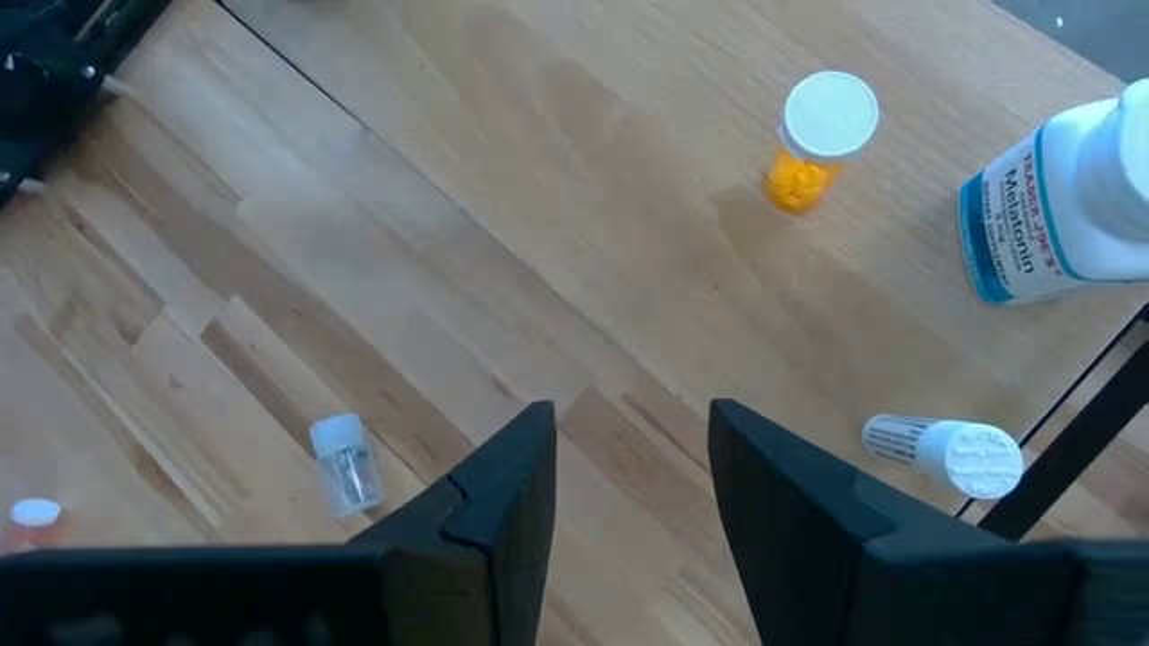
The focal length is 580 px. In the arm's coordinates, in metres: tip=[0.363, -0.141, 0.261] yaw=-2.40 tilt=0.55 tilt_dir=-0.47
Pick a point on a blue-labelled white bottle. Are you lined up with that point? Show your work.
Blue-labelled white bottle: pixel (1060, 180)
Spot straight below the gripper: (690, 416)
Offset right in the picture ≈ 0.108 m
Offset up in the picture ≈ 0.064 m
Picture right, in the arm's axes = (cos(yaw), sin(yaw)) = (cos(-2.40), sin(-2.40)) = (-0.737, -0.675)
Picture up, in the arm's axes = (-sin(yaw), cos(yaw)) = (0.675, -0.737)
Move = offset right × picture right + offset up × picture up = 0.108 × (-0.737, -0.675) + 0.064 × (0.675, -0.737) = (-0.036, -0.120) m
Target = tip + move = (0.363, -0.141) + (-0.036, -0.120) = (0.327, -0.261) m
Distance to move = √((-0.036)² + (-0.120)²) = 0.125 m
Lined up (within 0.02 m)? 0.125 ≥ 0.02, so no
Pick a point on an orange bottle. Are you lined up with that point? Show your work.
Orange bottle: pixel (817, 146)
Spot straight below the gripper: (690, 416)
Offset right in the picture ≈ 0.046 m
Offset up in the picture ≈ 0.078 m
Picture right, in the arm's axes = (cos(yaw), sin(yaw)) = (cos(-2.40), sin(-2.40)) = (-0.737, -0.675)
Picture up, in the arm's axes = (-sin(yaw), cos(yaw)) = (0.675, -0.737)
Move = offset right × picture right + offset up × picture up = 0.046 × (-0.737, -0.675) + 0.078 × (0.675, -0.737) = (0.019, -0.089) m
Target = tip + move = (0.363, -0.141) + (0.019, -0.089) = (0.382, -0.230) m
Distance to move = √(0.019² + (-0.089)²) = 0.091 m
Lined up (within 0.02 m)? 0.091 ≥ 0.02, so no
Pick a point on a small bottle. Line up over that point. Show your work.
Small bottle: pixel (943, 447)
Spot straight below the gripper: (690, 416)
Offset right in the picture ≈ 0.071 m
Offset up in the picture ≈ -0.007 m
Picture right, in the arm's axes = (cos(yaw), sin(yaw)) = (cos(-2.40), sin(-2.40)) = (-0.737, -0.675)
Picture up, in the arm's axes = (-sin(yaw), cos(yaw)) = (0.675, -0.737)
Move = offset right × picture right + offset up × picture up = 0.071 × (-0.737, -0.675) + (-0.007) × (0.675, -0.737) = (-0.057, -0.043) m
Target = tip + move = (0.363, -0.141) + (-0.057, -0.043) = (0.306, -0.184) m
Distance to move = √((-0.057)² + (-0.043)²) = 0.071 m
Lined up before moving (within 0.02 m)? 0.071 ≥ 0.02, so no
